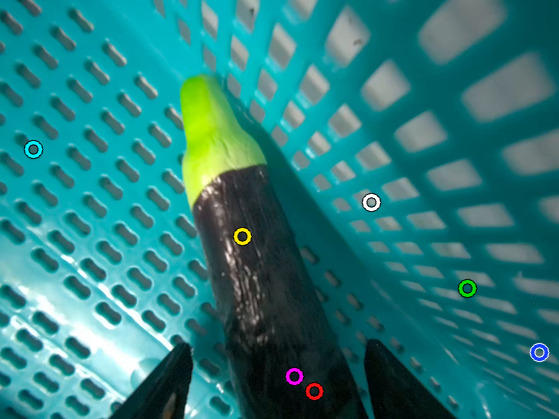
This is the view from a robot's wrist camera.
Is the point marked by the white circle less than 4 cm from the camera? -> nope
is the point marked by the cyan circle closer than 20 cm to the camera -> yep
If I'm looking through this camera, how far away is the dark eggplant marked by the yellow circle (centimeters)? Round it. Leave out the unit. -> 7
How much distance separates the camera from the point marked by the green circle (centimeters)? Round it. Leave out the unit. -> 7
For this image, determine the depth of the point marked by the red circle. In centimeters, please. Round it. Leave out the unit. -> 6
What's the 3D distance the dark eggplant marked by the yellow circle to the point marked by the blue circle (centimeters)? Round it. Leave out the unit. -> 9
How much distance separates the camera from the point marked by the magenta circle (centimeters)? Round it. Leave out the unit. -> 6
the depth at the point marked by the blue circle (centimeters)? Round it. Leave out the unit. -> 7
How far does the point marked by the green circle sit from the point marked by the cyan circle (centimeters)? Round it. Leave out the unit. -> 16
